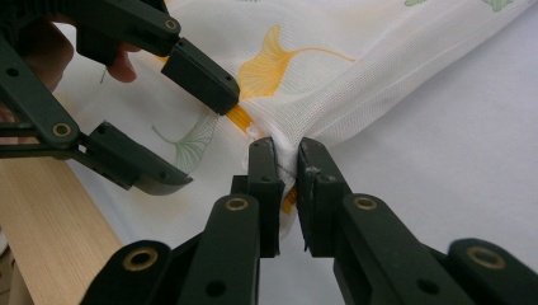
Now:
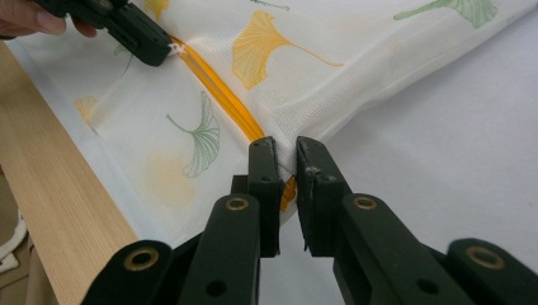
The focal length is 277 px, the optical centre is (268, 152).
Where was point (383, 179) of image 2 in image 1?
[391, 191]
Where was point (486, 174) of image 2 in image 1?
[500, 187]
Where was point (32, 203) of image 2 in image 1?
[11, 212]
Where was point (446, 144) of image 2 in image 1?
[457, 153]
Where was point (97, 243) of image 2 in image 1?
[83, 256]
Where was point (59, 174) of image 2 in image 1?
[41, 180]
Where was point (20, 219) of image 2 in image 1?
out of view
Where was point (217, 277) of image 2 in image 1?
on the gripper
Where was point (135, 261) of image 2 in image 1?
on the gripper
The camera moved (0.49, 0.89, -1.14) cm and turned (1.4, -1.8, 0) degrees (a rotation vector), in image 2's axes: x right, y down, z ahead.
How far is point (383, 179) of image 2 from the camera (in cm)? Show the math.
Match in image 1: (391, 191)
Lens distortion: small
Corrected for the turn = (391, 191) rotated by (-1.4, 1.8, 0) degrees = (402, 199)
Shift in y = 199 − 179 = 20 px
Pixels from centre = 199 − 152 = 47 px
Depth = (focal length × move down − pixels from centre × move ahead) / shift = (277 × 0.89 − 47 × (-1.14)) / 20 = (246.53 − (-53.58)) / 20 = 300.11 / 20 = 15.0 cm
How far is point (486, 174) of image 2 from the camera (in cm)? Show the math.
Match in image 1: (500, 187)
Lens distortion: small
Corrected for the turn = (500, 187) rotated by (-1.4, 1.8, 0) degrees = (516, 195)
Shift in x = 516 − 486 = 30 px
Pixels from centre = 516 − 268 = 248 px
Depth = (focal length × move right − pixels from centre × move ahead) / shift = (277 × 0.49 − 248 × (-1.14)) / 30 = (135.73 − (-282.72)) / 30 = 418.45 / 30 = 13.9 cm
